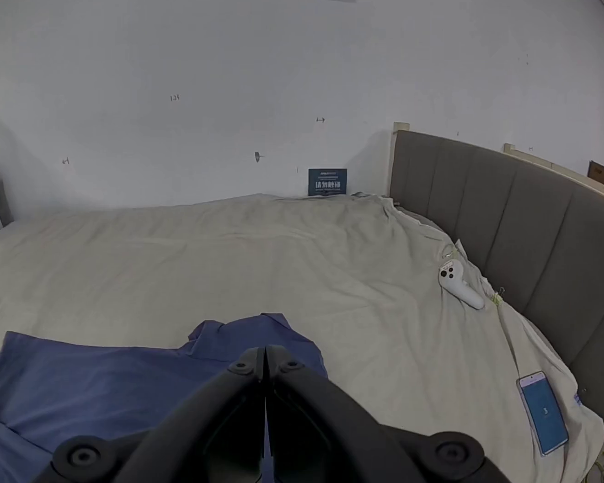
Could you estimate how far the surface at (88, 282) is from the camera?
Somewhere near 48.7 centimetres.
Where along the depth axis is the surface at (368, 380), counting from the camera?
Somewhere near 34.6 centimetres.
What is the Euclidean distance between the surface at (353, 111) and the surface at (251, 40)?
It comes to 52.2 centimetres.
Which is the far one, the surface at (483, 306) or the surface at (100, 63)?
Probably the surface at (100, 63).
How far back from the lens is the surface at (251, 40)?
Somewhere near 82.7 centimetres.
How far does the camera sit from the surface at (353, 111)?
Looks like 102.6 centimetres.
How far from the camera would you say the surface at (404, 231) is?
74.3 centimetres, roughly.
